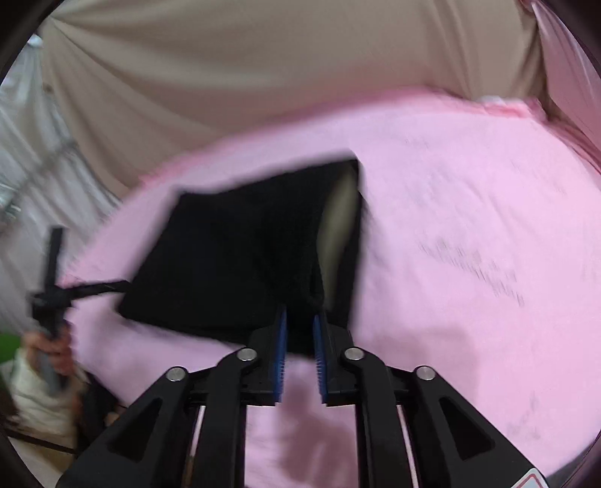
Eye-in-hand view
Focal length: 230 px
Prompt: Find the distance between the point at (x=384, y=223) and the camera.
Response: It's 8.4 in away.

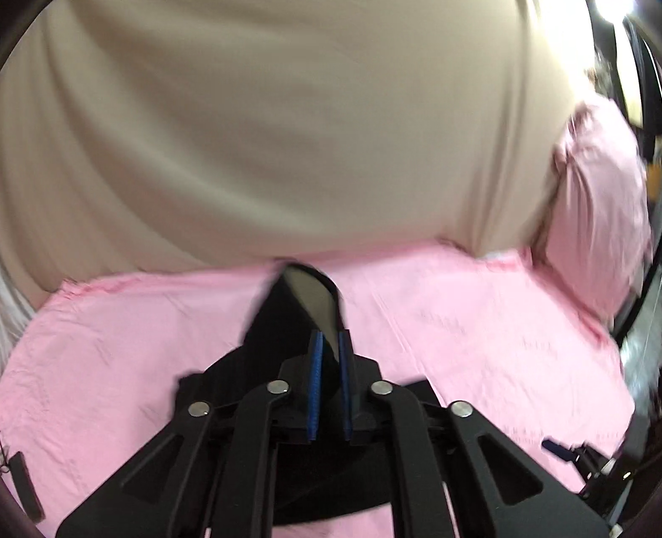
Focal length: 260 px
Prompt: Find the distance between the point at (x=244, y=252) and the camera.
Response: It's 18.2 in away.

